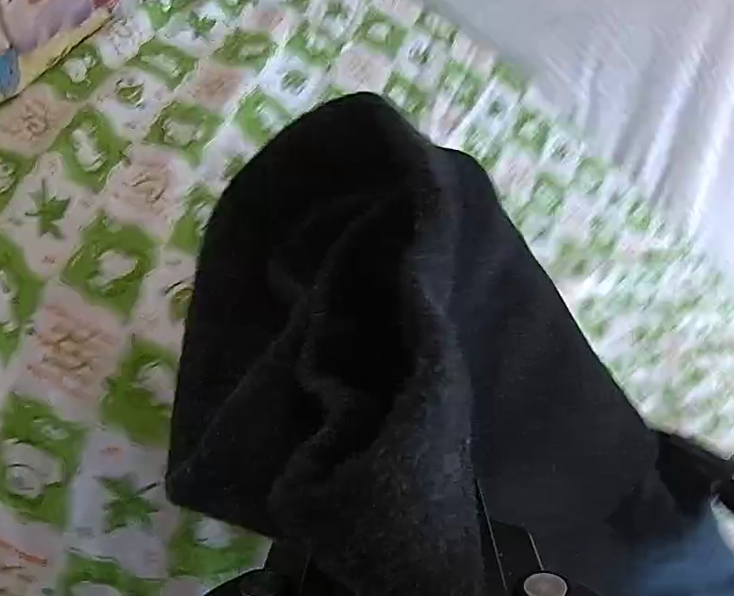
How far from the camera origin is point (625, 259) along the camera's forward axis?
0.527 m

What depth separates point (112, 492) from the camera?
0.196 meters

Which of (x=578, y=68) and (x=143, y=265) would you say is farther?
(x=578, y=68)

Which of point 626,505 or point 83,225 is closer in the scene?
point 626,505

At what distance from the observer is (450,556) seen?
2.78 inches

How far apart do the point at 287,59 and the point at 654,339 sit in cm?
42.8

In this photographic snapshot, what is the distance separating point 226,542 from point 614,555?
151 millimetres

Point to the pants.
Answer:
(360,350)

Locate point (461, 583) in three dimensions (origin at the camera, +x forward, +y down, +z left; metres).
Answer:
(0.069, 0.039, -0.012)

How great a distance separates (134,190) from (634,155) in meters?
0.514

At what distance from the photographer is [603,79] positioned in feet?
1.617

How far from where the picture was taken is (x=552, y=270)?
0.460 meters

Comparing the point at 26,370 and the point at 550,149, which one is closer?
the point at 26,370

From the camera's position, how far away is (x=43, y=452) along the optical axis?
0.186 metres

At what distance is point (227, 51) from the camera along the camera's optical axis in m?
0.351

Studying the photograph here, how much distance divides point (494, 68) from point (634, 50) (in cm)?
14.4

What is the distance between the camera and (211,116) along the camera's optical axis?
1.037 ft

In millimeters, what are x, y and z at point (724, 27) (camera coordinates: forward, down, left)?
(429, -276, -346)
